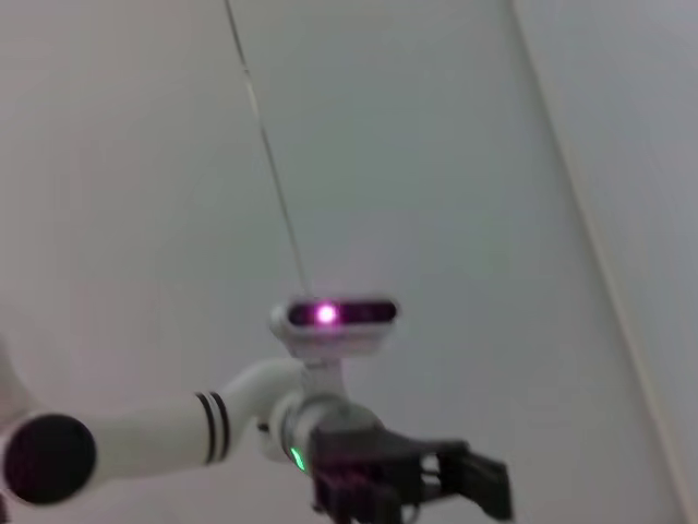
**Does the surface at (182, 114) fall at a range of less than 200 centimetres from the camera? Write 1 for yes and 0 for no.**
1

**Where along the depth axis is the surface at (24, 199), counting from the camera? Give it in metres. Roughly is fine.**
0.75 metres

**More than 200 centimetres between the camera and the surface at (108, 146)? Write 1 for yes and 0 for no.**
0

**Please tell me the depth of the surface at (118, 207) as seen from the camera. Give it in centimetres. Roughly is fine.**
76 centimetres

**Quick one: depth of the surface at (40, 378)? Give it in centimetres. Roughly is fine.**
72 centimetres

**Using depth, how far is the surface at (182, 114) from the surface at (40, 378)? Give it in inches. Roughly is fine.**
13 inches

